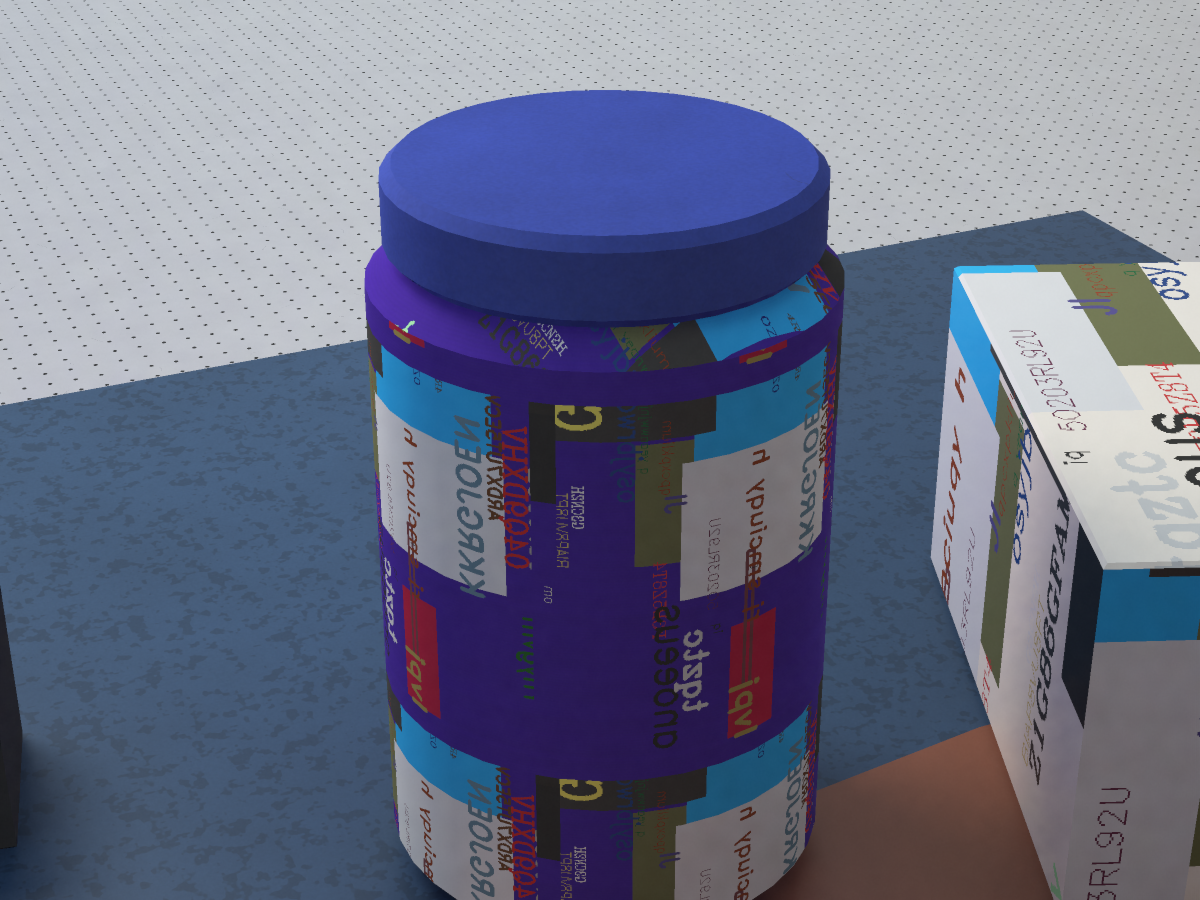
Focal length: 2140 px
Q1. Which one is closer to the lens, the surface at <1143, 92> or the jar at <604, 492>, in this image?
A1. the jar at <604, 492>

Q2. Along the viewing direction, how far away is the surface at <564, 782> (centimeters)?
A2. 35.8 cm

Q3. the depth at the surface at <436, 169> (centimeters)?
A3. 34.4 cm

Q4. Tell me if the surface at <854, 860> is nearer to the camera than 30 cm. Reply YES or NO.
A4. NO

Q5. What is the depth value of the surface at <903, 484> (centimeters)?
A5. 53.3 cm

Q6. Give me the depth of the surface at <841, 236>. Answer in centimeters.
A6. 284.5 cm

